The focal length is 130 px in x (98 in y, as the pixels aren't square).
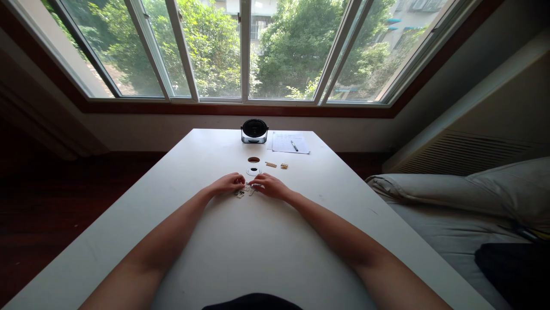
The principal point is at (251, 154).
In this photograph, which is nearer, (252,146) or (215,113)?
(252,146)

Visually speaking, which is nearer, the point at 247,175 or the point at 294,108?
the point at 247,175

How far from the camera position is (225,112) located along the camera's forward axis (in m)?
1.680

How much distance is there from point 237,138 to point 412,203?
1.314m

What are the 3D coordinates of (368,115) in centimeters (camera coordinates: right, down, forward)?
(137.6, -60.9, 157.3)

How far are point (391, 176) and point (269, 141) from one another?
90.6cm

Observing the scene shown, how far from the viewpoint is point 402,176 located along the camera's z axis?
864 millimetres

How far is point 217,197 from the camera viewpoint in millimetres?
471

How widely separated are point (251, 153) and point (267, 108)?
44.57 inches

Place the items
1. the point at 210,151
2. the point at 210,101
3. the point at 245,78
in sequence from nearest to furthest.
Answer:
the point at 210,151, the point at 245,78, the point at 210,101

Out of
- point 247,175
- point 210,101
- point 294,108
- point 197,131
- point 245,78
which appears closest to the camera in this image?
point 247,175

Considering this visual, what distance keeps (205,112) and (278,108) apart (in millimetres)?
863

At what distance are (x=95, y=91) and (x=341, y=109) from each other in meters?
2.630

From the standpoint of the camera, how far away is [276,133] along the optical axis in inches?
37.70

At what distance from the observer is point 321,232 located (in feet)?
1.090

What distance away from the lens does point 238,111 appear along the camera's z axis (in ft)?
5.534

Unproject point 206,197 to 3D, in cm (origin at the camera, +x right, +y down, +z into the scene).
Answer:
(-13.3, 17.1, 39.7)

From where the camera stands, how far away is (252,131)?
0.770 meters

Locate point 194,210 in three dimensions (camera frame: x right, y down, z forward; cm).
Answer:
(-15.2, 19.8, 35.8)

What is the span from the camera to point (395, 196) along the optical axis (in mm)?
920

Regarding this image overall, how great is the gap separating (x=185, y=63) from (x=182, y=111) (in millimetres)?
629

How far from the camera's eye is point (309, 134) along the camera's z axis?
96.1 cm

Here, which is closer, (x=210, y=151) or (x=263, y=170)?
(x=263, y=170)
